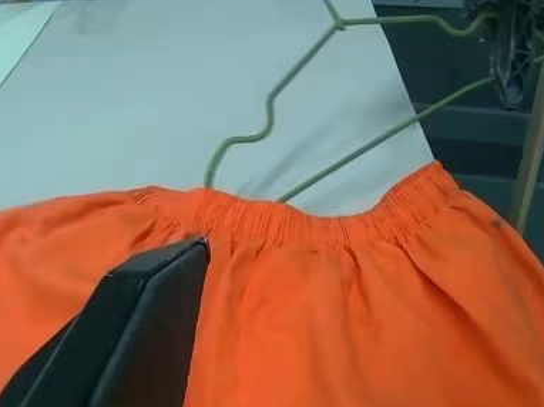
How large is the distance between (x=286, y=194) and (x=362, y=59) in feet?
0.716

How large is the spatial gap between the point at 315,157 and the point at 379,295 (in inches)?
6.65

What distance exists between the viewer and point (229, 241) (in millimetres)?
338

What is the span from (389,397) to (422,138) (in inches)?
9.61

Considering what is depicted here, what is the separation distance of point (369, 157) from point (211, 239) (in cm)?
15.1

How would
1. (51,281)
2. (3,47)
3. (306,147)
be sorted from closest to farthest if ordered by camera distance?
(51,281), (306,147), (3,47)

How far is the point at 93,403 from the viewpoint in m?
0.063

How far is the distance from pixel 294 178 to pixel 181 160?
0.093 meters

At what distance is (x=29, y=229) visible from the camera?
0.339 meters

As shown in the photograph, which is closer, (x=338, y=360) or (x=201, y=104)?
(x=338, y=360)

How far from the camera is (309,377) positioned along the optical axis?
0.845 feet

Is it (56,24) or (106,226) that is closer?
(106,226)

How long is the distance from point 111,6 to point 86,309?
0.726 metres

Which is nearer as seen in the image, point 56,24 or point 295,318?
point 295,318

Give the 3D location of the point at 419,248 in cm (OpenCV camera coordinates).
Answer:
(8.4, 2.6, 31.3)

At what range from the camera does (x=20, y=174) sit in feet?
1.492

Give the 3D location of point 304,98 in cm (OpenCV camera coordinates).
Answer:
(2.9, -9.3, 50.3)

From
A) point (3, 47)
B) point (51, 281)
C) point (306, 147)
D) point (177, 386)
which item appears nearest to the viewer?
point (177, 386)

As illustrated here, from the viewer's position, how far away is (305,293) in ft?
0.964

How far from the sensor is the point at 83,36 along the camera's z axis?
66.1 centimetres

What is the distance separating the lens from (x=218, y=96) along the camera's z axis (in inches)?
20.54

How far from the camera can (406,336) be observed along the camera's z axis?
0.269m

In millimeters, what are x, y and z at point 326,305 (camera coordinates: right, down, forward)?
(28, 52, 285)
